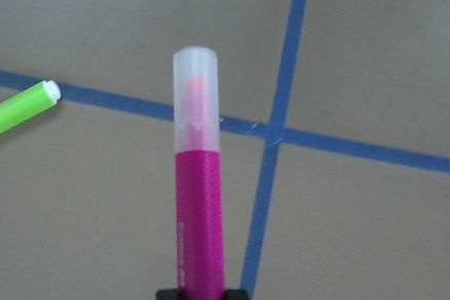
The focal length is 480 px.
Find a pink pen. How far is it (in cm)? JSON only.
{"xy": [195, 62], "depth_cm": 16.7}
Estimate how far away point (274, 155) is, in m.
0.298
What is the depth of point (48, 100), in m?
0.281
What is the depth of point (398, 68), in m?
0.307
